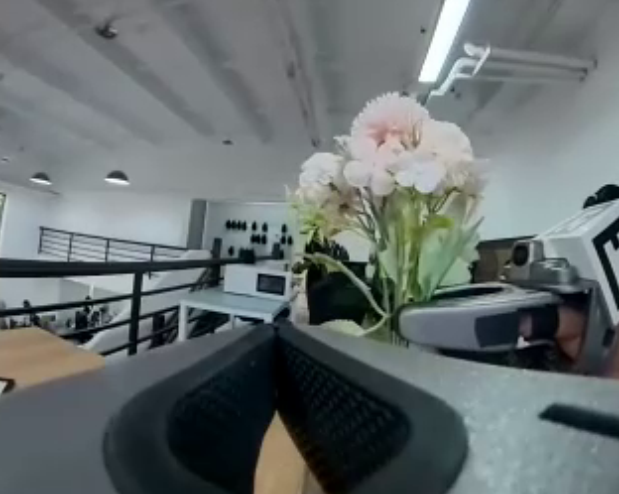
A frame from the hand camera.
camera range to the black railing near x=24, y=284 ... 6.00 m
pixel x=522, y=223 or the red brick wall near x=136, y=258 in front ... No red brick wall in view
